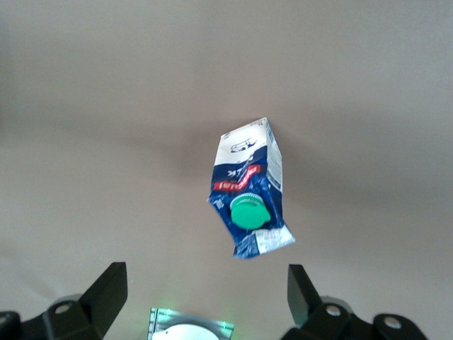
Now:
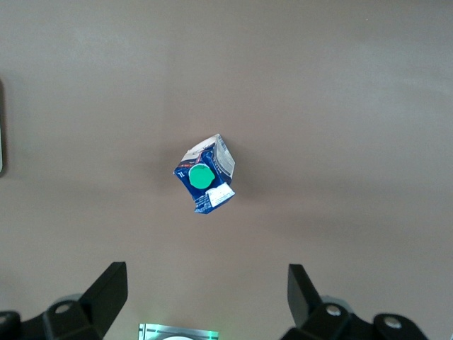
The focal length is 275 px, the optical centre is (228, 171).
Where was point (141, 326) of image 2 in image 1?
[154, 309]
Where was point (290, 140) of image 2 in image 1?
[361, 136]
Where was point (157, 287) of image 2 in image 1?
[172, 276]
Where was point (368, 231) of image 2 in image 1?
[430, 252]
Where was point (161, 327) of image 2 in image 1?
[172, 312]
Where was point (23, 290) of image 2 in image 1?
[28, 261]
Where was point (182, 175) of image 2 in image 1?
[221, 205]
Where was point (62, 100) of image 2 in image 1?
[56, 51]
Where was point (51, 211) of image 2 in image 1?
[52, 188]
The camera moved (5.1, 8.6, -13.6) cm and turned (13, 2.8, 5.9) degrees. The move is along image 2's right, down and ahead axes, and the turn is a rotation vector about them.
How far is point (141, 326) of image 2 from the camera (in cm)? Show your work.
Match in image 1: (154, 309)
Lens distortion: small
Without the rotation = (154, 309) rotated by (-13, -2.8, -5.9) degrees = (147, 411)
Parallax in y = 411 - 326 = 85 px
Pixels from centre = 411 - 171 = 240 px
Depth = (focal length * move down - pixels from centre * move ahead) / parallax = (275 * 8.6 - 240 * (-13.6)) / 85 = (2365 - (-3264)) / 85 = 5629 / 85 = 66.2 cm
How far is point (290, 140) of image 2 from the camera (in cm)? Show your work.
Match in image 1: (361, 136)
Lens distortion: small
Without the rotation = (361, 136) rotated by (-13, -2.8, -5.9) degrees = (343, 186)
Parallax in x = 343 - 290 = 53 px
Pixels from centre = 343 - 228 = 115 px
Depth = (focal length * move right - pixels from centre * move ahead) / parallax = (275 * 5.1 - 115 * (-13.6)) / 53 = (1402.5 - (-1564)) / 53 = 2966.5 / 53 = 56.0 cm
